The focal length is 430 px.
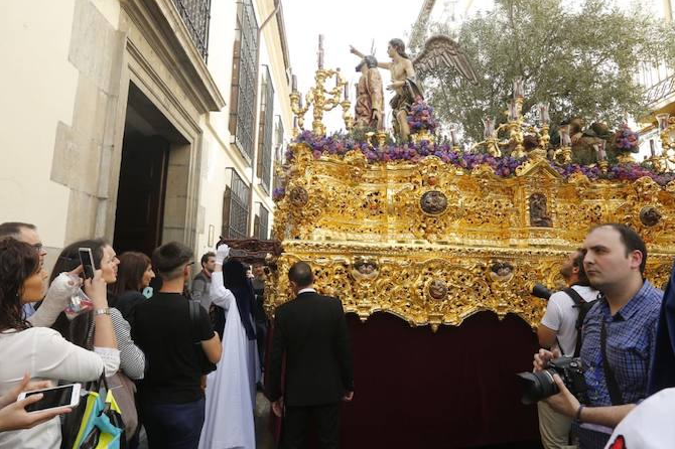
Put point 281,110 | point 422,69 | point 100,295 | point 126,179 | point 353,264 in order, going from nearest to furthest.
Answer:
1. point 100,295
2. point 353,264
3. point 422,69
4. point 126,179
5. point 281,110

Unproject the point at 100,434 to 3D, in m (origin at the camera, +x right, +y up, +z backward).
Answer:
(-1.00, -0.89, -1.83)

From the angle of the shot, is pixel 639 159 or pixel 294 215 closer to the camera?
pixel 294 215

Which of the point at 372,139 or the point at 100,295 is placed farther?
the point at 372,139

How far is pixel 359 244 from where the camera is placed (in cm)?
432

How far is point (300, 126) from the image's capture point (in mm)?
4696

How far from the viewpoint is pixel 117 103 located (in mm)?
4976

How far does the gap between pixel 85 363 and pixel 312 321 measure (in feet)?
6.33

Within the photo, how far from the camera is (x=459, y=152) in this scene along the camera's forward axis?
4.88 meters

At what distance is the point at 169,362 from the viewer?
2.77 m

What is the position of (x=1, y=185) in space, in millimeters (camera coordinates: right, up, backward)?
(-2618, 305, -3363)

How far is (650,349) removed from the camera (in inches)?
75.7

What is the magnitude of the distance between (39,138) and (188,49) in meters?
3.37

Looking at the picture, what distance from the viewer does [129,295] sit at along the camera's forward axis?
3255 millimetres

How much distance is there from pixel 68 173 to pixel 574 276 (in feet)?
16.0

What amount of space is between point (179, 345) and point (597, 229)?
256 cm

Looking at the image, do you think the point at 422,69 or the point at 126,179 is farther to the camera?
the point at 126,179

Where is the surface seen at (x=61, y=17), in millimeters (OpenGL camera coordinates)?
(-2573, 1938, -4009)

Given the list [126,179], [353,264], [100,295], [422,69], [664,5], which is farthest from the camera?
[664,5]

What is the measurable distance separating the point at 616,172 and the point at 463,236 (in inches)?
87.8

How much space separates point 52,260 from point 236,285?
184 cm

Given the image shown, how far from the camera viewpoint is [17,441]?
167 centimetres

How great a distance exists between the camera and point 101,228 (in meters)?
4.82
